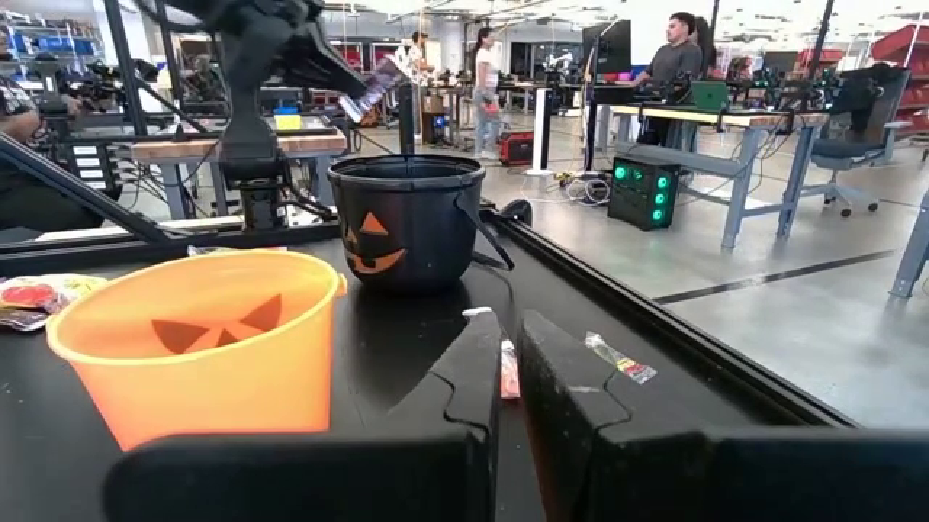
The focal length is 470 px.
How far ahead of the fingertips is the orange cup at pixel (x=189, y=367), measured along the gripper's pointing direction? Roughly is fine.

0.08 meters

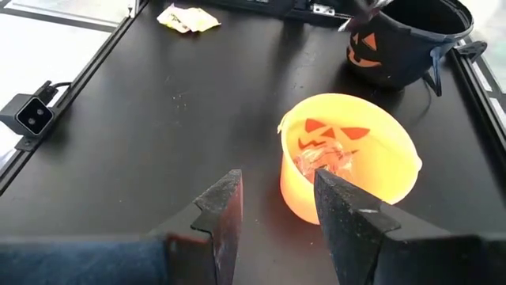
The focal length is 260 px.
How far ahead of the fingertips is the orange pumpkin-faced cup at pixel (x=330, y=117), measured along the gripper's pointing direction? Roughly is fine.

0.23 meters

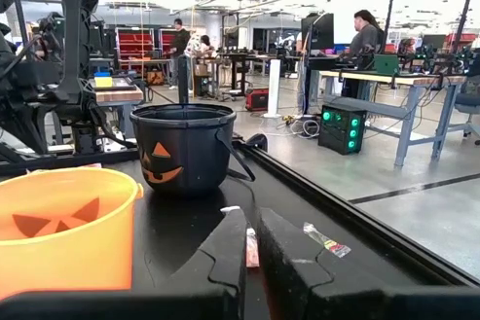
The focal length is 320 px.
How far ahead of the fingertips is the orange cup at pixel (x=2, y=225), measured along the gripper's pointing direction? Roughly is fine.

0.17 meters

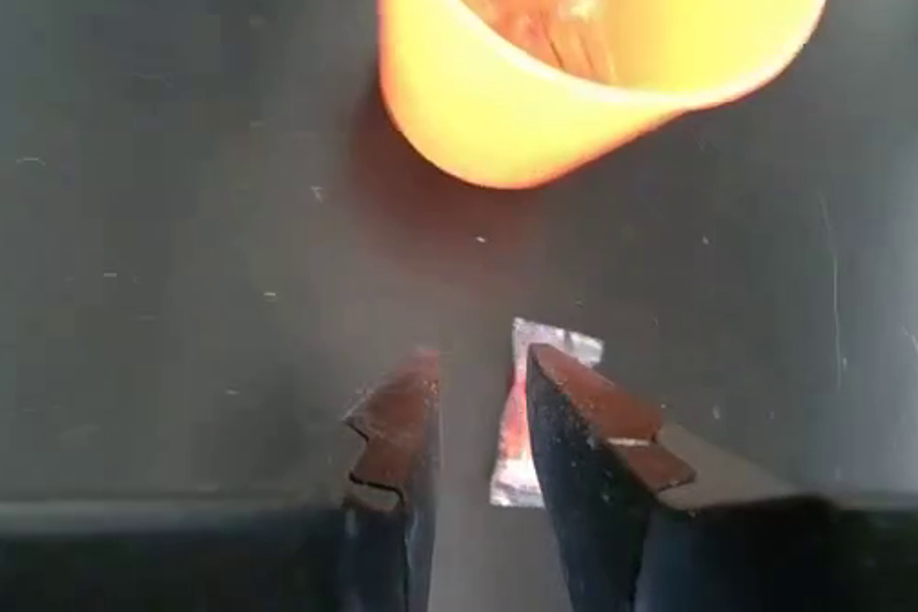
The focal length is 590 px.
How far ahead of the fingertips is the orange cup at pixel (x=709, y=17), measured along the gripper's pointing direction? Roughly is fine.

0.15 meters

